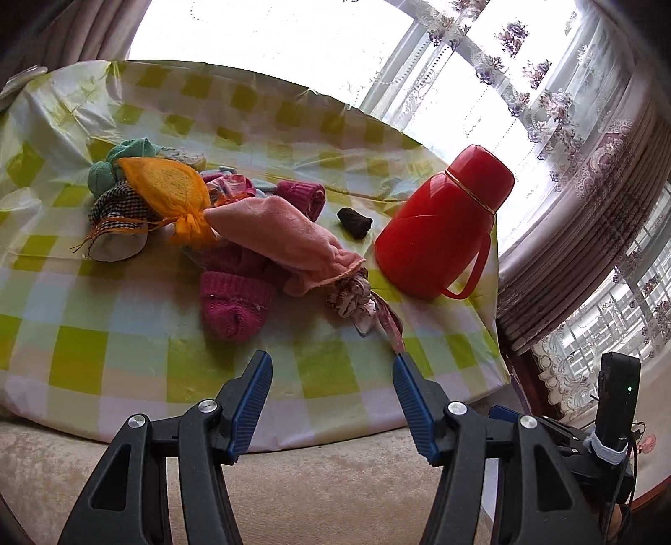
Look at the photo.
Input: Give the 3D distance separating the point at x=485, y=320 and the point at x=162, y=187. Reply in plain English.
Output: They're about 520 mm apart.
Input: Tell me: the point at x=202, y=174 or the point at x=322, y=74, which is nearer the camera? Reply in plain English.
Output: The point at x=202, y=174, it seems.
Input: closer to camera: the point at x=162, y=187 or the point at x=349, y=349? Reply in plain English.
Output: Looks like the point at x=162, y=187.
Input: What's the distance to the point at x=331, y=493 from the camera position? Reply in plain English.
Output: Around 122 mm.
Input: Give the depth of the point at x=485, y=320 relative to the camera. Reply in plain English.
Output: It's about 417 mm away.
